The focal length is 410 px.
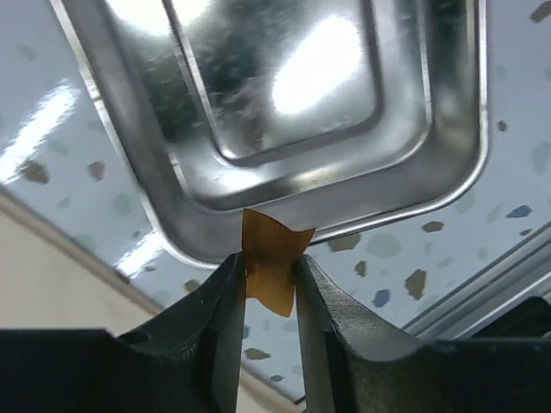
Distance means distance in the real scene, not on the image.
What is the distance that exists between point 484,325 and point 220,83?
0.838 ft

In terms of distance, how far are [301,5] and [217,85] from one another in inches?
2.12

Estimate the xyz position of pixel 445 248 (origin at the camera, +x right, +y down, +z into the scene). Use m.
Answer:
(0.111, 0.028, 0.264)

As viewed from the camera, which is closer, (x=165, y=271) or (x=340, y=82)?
(x=340, y=82)

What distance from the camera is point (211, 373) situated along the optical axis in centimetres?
7.4

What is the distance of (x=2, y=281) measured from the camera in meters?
0.235

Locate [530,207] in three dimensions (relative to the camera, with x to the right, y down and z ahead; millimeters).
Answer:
(162, 1, 256)

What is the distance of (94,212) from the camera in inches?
8.88

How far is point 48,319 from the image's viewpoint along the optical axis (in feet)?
0.825

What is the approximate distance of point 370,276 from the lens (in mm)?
267

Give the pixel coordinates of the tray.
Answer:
[389,194]

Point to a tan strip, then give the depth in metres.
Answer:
(275,243), 0.137 metres

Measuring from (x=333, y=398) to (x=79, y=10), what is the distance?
0.192 metres

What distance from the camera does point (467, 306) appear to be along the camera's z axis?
29.0 cm

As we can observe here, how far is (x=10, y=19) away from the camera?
18.0 centimetres

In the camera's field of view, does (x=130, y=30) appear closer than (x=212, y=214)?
Yes

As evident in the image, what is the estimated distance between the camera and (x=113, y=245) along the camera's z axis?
23.6 centimetres

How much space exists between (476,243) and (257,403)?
0.197m
